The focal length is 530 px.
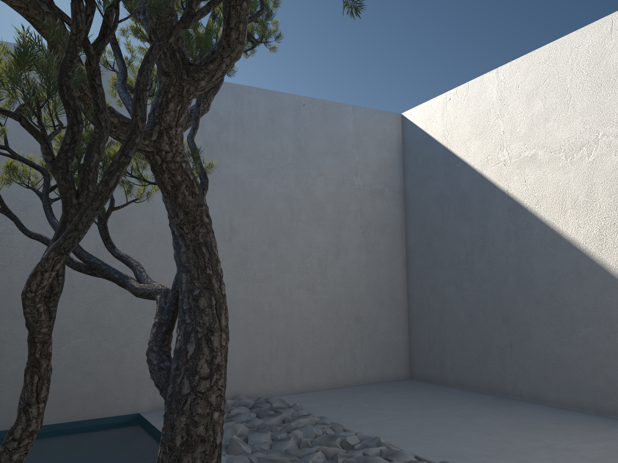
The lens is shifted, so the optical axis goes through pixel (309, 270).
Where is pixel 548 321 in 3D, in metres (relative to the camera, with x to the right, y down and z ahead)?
(1.82, 0.39, 4.07)

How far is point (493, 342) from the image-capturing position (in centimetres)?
452

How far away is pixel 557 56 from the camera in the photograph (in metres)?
4.00

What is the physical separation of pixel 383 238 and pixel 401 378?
1436mm

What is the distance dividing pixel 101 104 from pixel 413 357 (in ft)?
16.0

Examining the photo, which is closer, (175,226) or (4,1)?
(4,1)

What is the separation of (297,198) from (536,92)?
215 centimetres

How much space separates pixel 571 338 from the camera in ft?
12.8

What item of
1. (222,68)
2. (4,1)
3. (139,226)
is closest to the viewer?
(4,1)

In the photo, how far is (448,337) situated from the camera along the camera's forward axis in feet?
16.4

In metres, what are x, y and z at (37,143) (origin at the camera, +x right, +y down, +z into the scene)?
(-1.98, -0.92, 3.89)

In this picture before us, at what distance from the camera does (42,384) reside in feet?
3.77

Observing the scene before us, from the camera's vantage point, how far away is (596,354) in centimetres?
374

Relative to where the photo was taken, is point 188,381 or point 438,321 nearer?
point 188,381

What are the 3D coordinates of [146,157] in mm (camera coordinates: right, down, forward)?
(-438, -303, 1437)

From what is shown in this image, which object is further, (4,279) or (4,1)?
(4,279)

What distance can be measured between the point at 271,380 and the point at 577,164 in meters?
2.98

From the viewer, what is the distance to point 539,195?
4.14 m

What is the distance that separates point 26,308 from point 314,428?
102 inches

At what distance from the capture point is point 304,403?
4370 millimetres

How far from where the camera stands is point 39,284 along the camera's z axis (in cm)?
96

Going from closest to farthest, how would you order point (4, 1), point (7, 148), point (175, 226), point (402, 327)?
point (4, 1), point (175, 226), point (7, 148), point (402, 327)

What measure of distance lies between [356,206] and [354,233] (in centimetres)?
27
